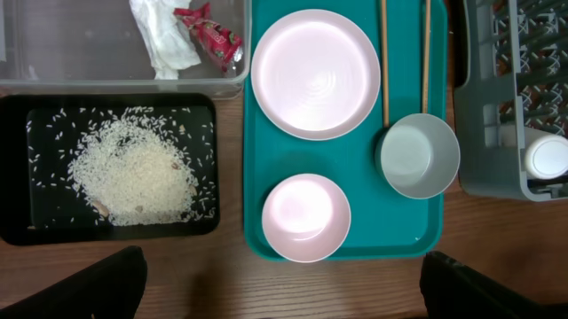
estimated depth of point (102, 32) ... 39.2 centimetres
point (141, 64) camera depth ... 39.8 centimetres
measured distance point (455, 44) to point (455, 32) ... 1.9 centimetres
